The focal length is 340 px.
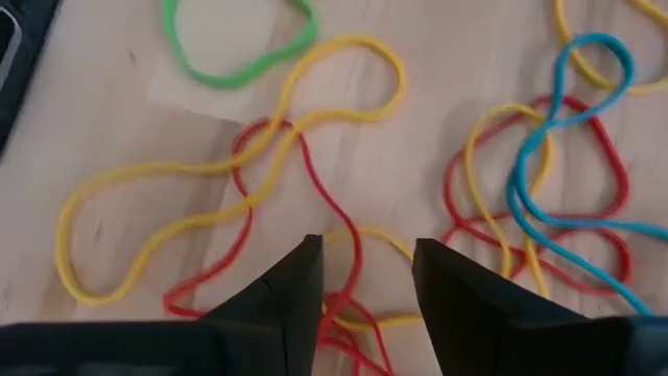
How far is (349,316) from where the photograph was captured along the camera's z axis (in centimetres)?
12.1

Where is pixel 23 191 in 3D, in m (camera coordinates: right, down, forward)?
(-0.127, 0.001, 0.135)

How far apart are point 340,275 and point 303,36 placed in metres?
0.10

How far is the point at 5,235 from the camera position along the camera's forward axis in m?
0.13

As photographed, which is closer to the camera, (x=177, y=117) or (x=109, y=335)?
(x=109, y=335)

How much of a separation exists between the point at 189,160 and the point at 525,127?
0.427ft

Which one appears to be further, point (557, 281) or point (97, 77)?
point (97, 77)

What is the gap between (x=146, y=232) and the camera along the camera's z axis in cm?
12.9

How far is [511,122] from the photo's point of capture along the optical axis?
12.8cm

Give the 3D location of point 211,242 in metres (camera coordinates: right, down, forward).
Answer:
(-0.048, 0.020, 0.127)

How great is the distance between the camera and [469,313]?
0.226ft

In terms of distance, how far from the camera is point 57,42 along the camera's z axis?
144 mm

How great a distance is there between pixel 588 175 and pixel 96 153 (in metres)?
0.19

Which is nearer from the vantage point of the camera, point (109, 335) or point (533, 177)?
point (109, 335)

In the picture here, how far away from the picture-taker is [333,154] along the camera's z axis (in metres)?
0.13

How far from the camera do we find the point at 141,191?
132 millimetres

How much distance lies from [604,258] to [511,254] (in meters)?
0.03
